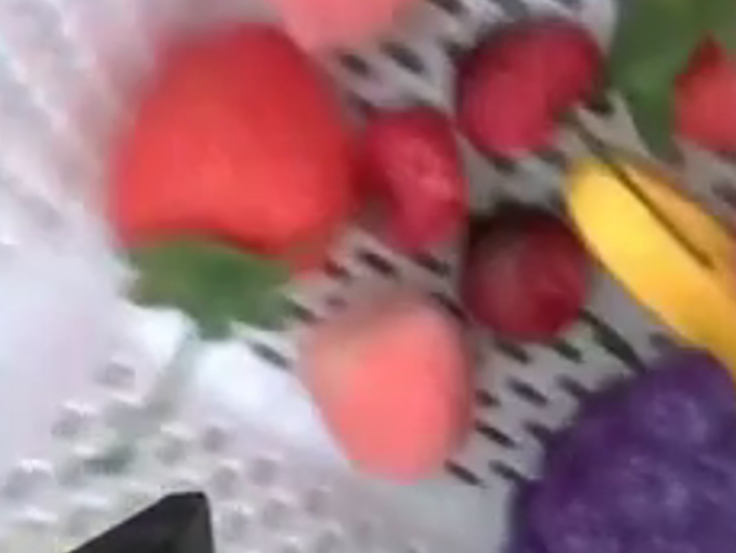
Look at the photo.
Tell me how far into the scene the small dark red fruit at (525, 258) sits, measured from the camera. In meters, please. ~0.17 meters
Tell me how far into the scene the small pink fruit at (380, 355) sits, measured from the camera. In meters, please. ~0.17 meters
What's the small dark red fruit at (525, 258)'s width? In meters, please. ~0.02 meters
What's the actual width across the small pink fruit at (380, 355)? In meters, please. ~0.03 meters
